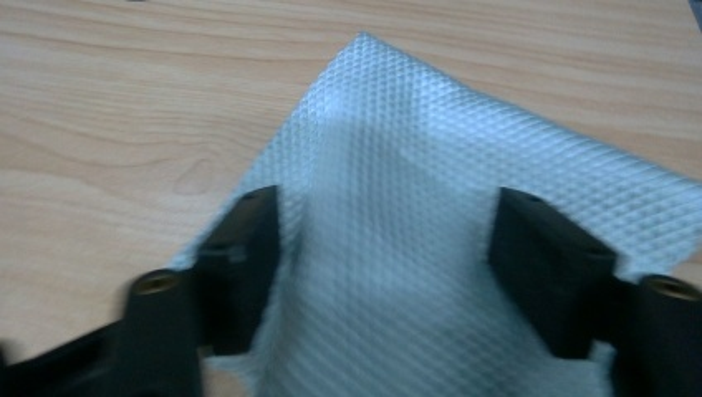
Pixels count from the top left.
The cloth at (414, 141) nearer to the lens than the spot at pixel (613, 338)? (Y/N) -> N
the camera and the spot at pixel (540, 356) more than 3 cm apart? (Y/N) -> Y
